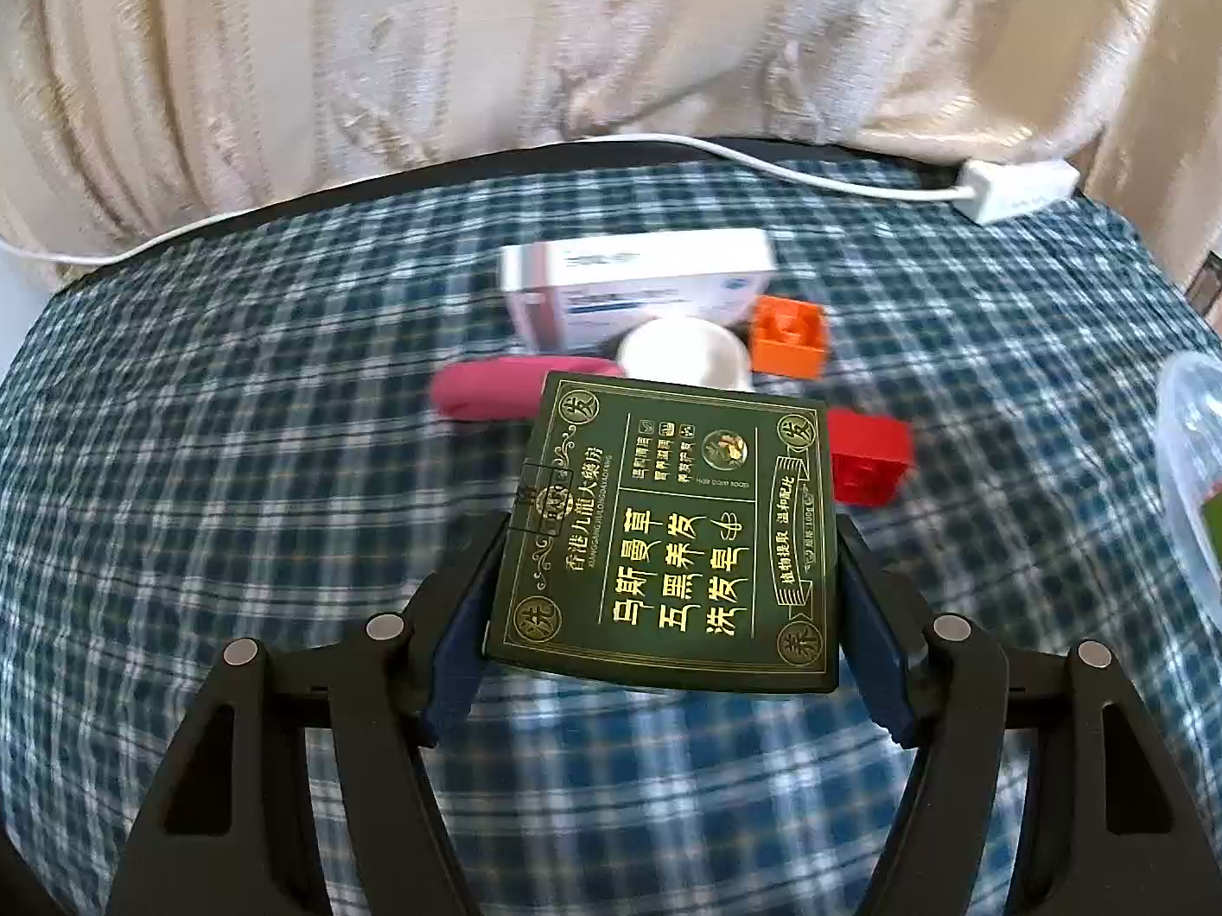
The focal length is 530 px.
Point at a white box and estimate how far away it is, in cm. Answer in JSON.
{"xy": [575, 295], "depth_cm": 19.7}
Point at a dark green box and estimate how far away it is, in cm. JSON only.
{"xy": [671, 541], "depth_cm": 9.7}
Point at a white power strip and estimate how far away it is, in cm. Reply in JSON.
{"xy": [1002, 190], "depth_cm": 33.5}
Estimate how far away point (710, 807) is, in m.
0.121
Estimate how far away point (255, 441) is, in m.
0.198
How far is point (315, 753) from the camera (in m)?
0.115
